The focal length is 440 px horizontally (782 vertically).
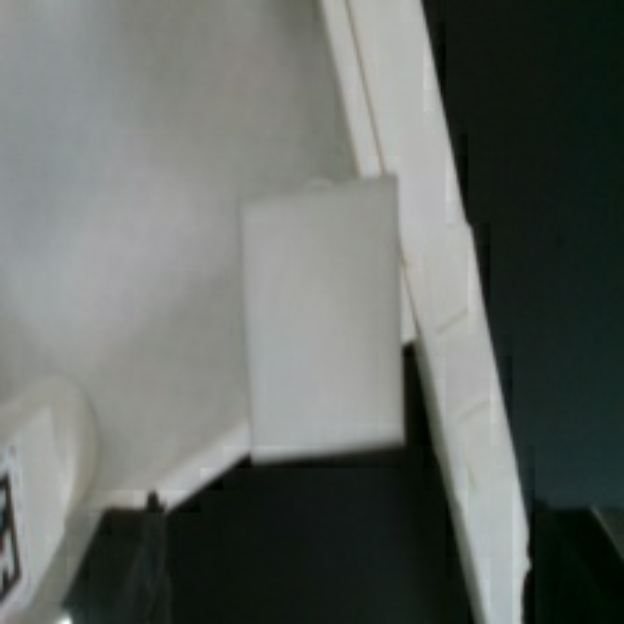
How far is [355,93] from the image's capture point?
0.137m

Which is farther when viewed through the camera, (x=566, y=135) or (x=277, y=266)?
(x=566, y=135)

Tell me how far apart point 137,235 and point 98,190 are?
0.66 inches

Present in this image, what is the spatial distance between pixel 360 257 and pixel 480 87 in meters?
0.104

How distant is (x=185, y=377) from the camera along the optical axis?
175mm

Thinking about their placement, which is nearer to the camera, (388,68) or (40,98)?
(388,68)

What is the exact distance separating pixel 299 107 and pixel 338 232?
0.088 meters

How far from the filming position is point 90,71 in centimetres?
16.3

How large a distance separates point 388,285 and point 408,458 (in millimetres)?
104

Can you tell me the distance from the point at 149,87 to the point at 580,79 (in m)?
0.160

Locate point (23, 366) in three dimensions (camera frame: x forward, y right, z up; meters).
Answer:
(0.174, -0.116, -0.013)

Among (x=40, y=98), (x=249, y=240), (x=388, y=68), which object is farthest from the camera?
(x=40, y=98)

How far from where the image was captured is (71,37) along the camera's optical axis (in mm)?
162

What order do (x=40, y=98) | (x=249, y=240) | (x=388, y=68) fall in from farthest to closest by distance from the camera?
1. (x=40, y=98)
2. (x=388, y=68)
3. (x=249, y=240)

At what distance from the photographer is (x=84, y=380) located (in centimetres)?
17.5

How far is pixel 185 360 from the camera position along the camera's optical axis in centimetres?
17.4

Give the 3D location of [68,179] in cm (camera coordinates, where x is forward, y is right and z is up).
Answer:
(16.7, -9.4, 2.7)

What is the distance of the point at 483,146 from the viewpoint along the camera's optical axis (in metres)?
0.166

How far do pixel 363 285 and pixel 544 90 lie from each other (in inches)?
4.64

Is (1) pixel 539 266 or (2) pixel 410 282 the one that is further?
(1) pixel 539 266

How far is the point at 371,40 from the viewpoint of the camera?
0.444 ft

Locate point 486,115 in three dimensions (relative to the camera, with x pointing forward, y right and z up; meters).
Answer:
(0.165, 0.063, 0.040)

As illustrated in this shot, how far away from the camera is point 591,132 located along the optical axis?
165 millimetres
